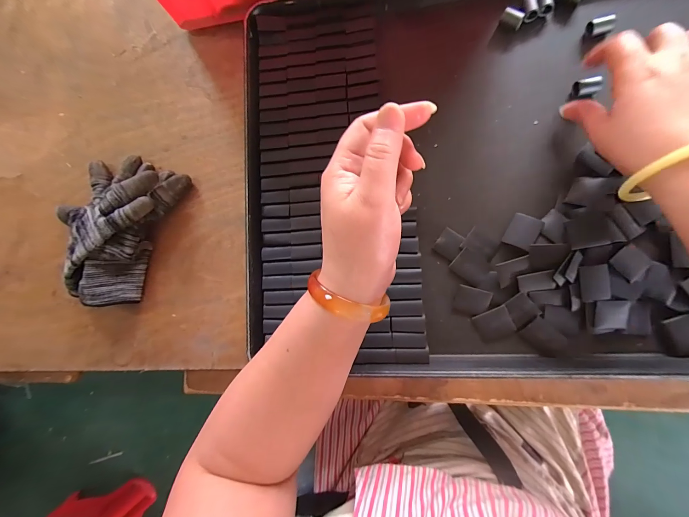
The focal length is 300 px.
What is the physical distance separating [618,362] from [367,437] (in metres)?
0.275

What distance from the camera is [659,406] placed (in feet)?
0.911

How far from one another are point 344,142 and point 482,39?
0.233 m

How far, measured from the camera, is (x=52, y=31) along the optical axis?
405 millimetres

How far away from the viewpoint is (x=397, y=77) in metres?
0.309

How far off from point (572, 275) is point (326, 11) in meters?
0.362

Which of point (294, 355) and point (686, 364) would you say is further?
point (686, 364)

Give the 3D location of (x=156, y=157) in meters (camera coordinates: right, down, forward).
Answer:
(-0.225, -0.121, 0.359)

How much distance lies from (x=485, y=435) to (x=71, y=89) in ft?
2.164

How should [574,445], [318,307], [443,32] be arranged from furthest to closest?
[574,445] > [443,32] > [318,307]

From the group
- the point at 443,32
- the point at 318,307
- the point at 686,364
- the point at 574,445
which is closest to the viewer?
the point at 318,307

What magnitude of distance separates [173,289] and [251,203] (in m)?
0.137

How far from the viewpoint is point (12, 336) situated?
0.476 metres

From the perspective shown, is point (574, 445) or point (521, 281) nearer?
point (521, 281)

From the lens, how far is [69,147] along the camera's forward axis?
0.384 metres

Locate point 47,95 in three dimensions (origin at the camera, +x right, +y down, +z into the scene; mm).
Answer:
(-384, -211, 388)

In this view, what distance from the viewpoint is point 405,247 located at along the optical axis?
0.948 ft

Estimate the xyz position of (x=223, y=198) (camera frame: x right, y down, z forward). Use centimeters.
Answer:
(-13.8, -6.9, 34.1)

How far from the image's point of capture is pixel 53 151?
1.261 feet

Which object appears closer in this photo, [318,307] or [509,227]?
[318,307]

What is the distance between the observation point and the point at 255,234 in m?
0.313

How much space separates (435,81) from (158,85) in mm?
330

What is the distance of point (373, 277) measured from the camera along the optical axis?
0.626 feet
